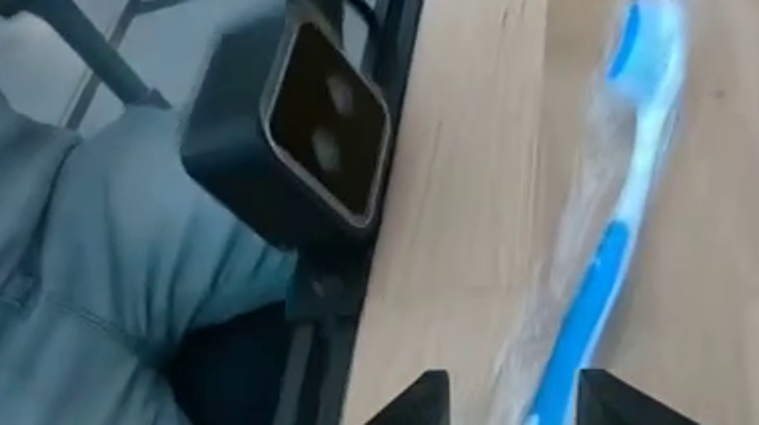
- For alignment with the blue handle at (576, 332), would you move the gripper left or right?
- right
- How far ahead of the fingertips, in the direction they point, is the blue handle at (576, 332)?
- 1.2in
